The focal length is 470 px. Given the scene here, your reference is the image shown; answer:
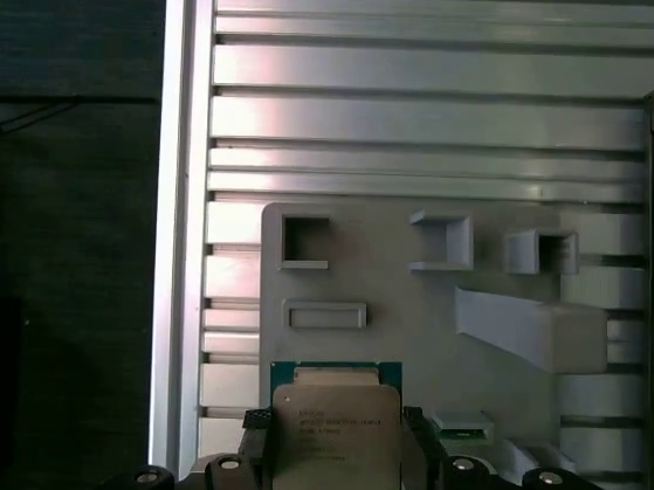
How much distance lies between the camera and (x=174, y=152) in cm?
34.2

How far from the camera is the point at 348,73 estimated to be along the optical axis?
13.80 inches

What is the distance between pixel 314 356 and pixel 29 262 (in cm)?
112.7

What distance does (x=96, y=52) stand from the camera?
1.20 metres

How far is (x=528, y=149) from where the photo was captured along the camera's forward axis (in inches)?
13.96

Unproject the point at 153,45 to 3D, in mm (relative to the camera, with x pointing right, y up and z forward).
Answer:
(-457, 529, 1203)

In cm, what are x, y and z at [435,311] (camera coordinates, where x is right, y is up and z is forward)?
(7.9, -4.8, 33.9)

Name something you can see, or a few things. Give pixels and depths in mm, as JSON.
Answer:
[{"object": "grey fixture plate", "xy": [404, 313], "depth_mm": 338}, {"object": "cpu", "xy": [336, 441], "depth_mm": 152}]

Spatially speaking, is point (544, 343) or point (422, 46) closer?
point (544, 343)

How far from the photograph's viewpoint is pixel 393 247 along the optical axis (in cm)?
34.0

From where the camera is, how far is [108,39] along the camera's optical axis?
120.3cm

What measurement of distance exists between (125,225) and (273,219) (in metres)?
0.97

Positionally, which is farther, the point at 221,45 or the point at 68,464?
the point at 68,464

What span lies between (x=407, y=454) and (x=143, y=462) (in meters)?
1.22

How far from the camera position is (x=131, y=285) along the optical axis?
116.9 cm

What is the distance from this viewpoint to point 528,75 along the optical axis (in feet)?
1.17

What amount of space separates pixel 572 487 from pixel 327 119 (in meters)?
0.29

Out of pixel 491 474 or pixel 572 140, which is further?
pixel 572 140
